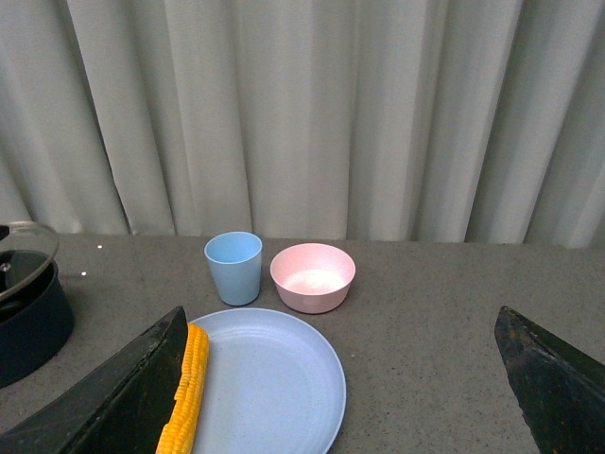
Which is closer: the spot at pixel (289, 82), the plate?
The plate
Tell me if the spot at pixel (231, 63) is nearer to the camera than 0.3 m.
No
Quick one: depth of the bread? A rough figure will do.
No bread in this image
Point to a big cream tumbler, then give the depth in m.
Can't see any big cream tumbler
